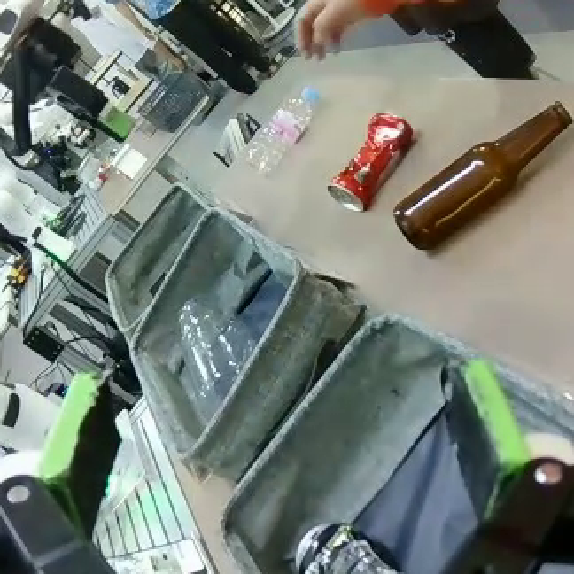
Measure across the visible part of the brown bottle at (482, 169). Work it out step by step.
Physical size ~ 5.3 cm
Endpoints: (468, 150), (502, 196)
Apparent size = sqrt((502 - 468)**2 + (196 - 150)**2) = 57 px
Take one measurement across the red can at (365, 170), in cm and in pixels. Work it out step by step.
Physical size ~ 12.7 cm
Endpoints: (343, 205), (400, 117)
Apparent size = sqrt((400 - 343)**2 + (205 - 117)**2) = 105 px
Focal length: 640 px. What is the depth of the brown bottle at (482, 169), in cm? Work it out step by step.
Depth = focal length * physical size / apparent size = 640 * 5.3 / 57 = 59.5 cm
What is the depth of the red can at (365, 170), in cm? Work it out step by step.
Depth = focal length * physical size / apparent size = 640 * 12.7 / 105 = 77.4 cm
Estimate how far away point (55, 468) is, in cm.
10.7
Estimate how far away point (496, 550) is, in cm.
8.1
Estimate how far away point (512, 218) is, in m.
0.554
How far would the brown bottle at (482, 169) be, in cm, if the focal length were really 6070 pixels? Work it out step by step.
Depth = focal length * physical size / apparent size = 6070 * 5.3 / 57 = 564.4 cm
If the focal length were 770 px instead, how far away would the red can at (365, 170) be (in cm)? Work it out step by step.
Depth = focal length * physical size / apparent size = 770 * 12.7 / 105 = 93.1 cm
